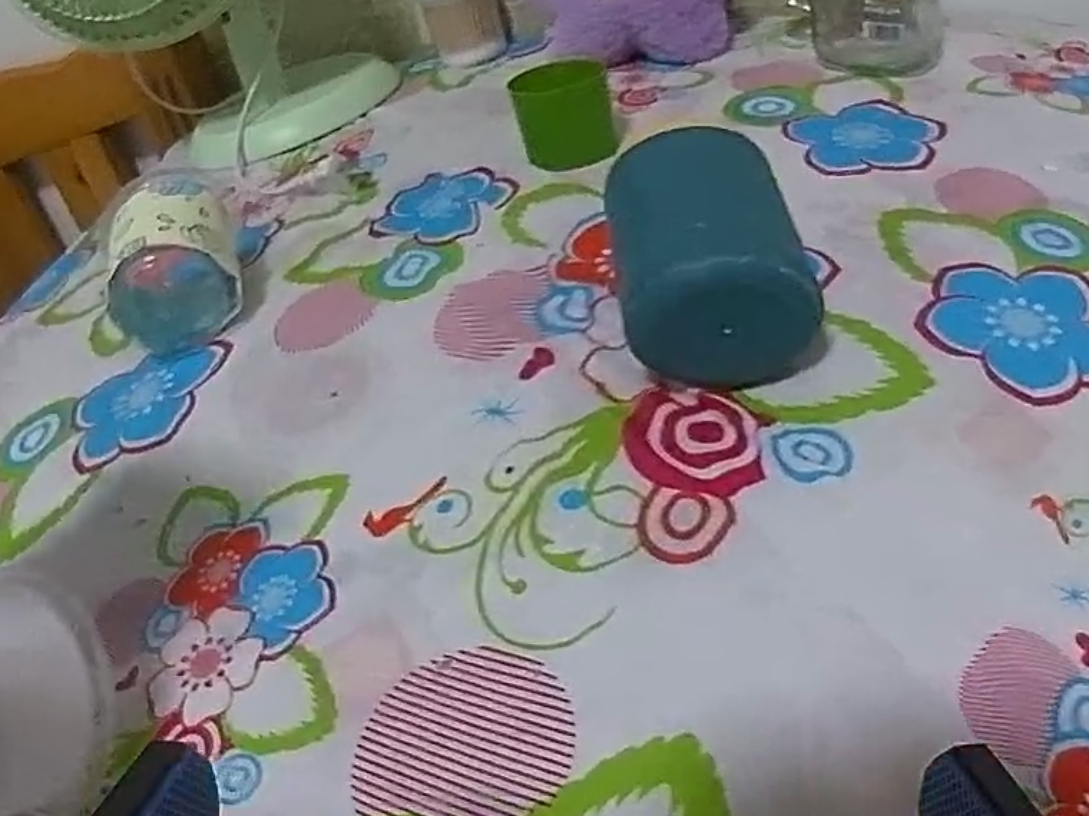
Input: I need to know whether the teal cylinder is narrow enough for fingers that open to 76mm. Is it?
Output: Yep
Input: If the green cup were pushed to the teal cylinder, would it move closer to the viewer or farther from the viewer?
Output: Closer
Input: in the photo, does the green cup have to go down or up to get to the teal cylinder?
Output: Down
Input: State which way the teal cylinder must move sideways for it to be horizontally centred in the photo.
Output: Left
